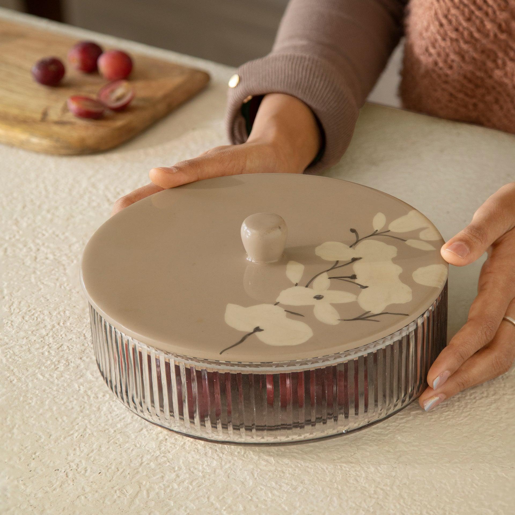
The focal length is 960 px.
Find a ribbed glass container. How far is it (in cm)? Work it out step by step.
Location: (272, 384)
Edges: (113, 392), (424, 379)
Apparent size = √((424 - 113)² + (392 - 379)²) = 311 px
True size ≈ 17.4 cm
Distance from the camera = focal length × true size / apparent size = 960 × 17.4 / 311 = 53.7 cm
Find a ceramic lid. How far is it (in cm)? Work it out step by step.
Location: (276, 294)
Edges: (81, 271), (444, 261)
Apparent size = √((444 - 81)² + (271 - 261)²) = 363 px
True size ≈ 20.8 cm
Distance from the camera = focal length × true size / apparent size = 960 × 20.8 / 363 = 55.0 cm
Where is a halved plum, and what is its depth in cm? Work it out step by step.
Location: (85, 106)
Edges: (67, 102), (103, 111)
Apparent size = √((103 - 67)² + (111 - 102)²) = 37 px
True size ≈ 3.4 cm
Distance from the camera = focal length × true size / apparent size = 960 × 3.4 / 37 = 88.2 cm
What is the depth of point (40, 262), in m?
0.697
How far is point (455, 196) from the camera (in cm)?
77.5
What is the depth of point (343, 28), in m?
0.850
